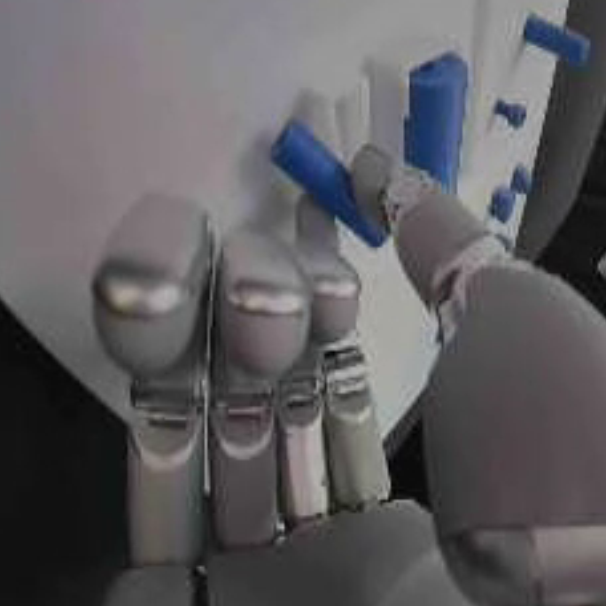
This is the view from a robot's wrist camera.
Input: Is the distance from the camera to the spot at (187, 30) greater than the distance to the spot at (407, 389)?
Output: Nope
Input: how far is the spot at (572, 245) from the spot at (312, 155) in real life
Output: Approx. 122.3 centimetres
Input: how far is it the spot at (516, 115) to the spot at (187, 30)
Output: Approx. 20.2 centimetres
